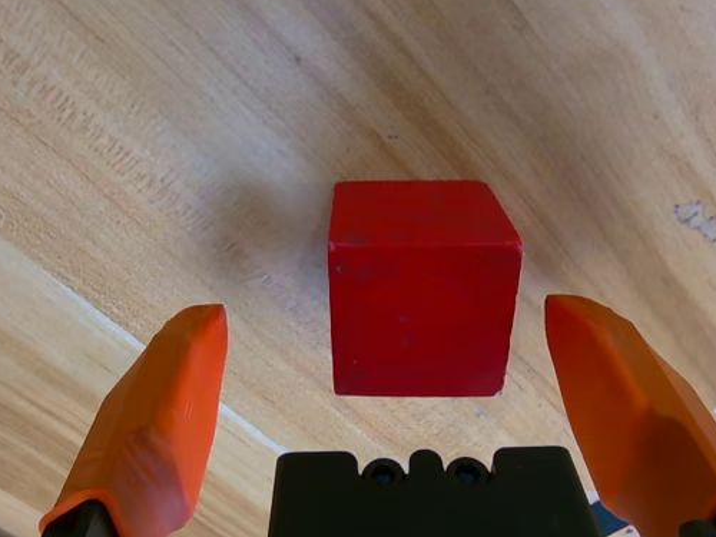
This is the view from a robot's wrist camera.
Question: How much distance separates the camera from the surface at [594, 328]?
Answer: approx. 115 mm

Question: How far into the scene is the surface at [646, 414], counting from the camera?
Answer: approx. 95 mm

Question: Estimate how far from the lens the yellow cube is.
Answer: I can't answer that: there isn't a yellow cube in the photo.

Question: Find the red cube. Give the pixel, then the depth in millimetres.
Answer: [424, 287], 117 mm

